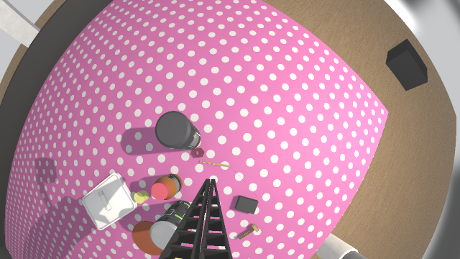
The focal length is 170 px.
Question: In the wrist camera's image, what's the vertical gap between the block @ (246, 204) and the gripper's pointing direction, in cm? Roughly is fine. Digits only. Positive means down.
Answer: +17

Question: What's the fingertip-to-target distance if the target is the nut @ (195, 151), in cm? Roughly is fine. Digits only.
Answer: 20

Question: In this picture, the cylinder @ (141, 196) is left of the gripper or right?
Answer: left

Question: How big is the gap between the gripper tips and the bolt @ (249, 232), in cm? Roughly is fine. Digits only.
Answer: 25

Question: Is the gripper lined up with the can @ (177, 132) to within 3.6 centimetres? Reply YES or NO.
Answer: NO.

